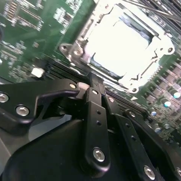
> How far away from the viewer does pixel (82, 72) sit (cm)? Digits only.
16.3
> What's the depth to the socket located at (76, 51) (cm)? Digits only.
14.6
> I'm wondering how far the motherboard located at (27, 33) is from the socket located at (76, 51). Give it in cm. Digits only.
5.0
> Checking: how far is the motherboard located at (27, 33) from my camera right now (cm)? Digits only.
13.8
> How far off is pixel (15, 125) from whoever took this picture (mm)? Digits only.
66
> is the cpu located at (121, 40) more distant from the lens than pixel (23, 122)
Yes
